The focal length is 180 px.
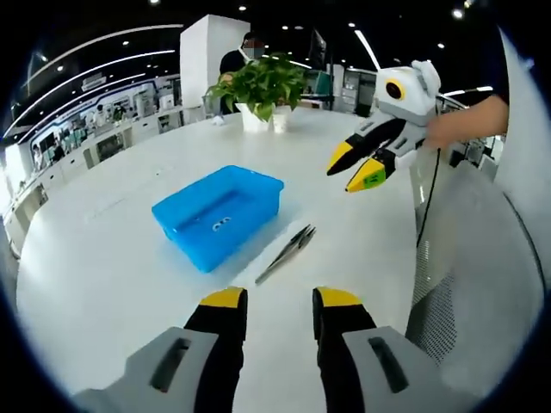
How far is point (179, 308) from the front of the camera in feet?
0.510

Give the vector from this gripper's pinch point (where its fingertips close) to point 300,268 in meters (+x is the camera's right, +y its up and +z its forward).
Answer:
(0.023, -0.016, 0.094)

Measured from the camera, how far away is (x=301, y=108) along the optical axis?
1510 mm

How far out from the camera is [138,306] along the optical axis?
143mm

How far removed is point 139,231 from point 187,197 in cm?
11.1

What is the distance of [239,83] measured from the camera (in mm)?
543

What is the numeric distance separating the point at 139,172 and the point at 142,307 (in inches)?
17.34

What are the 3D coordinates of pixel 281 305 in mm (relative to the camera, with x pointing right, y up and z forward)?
(4, -102, 171)

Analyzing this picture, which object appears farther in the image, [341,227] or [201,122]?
[201,122]

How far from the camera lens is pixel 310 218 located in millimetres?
286

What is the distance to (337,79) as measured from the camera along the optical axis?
4360 mm

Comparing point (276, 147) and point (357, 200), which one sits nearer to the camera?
point (357, 200)

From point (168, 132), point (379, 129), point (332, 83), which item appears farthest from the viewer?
point (332, 83)

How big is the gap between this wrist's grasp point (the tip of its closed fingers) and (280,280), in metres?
0.085

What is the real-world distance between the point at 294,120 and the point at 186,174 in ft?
2.503

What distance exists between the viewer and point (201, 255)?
17.5 centimetres

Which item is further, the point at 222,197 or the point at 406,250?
the point at 222,197

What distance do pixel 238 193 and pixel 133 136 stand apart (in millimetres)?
2549

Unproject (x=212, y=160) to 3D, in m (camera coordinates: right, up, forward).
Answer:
(-0.181, 0.130, 0.466)

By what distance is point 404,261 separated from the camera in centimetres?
20.9

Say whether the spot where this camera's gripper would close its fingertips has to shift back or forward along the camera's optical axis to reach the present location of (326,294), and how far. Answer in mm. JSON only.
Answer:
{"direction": "back", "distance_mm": 23}

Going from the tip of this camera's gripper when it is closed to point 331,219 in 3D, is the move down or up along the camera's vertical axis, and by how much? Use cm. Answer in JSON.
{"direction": "up", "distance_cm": 3.9}

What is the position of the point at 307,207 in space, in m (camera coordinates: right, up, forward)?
(0.051, 0.000, 0.306)

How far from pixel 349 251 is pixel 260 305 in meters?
0.137

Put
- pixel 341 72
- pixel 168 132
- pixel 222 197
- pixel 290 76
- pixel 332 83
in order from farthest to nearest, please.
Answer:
pixel 341 72 → pixel 332 83 → pixel 168 132 → pixel 290 76 → pixel 222 197

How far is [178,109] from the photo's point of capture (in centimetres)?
228.0

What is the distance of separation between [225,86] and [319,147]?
1.410 feet
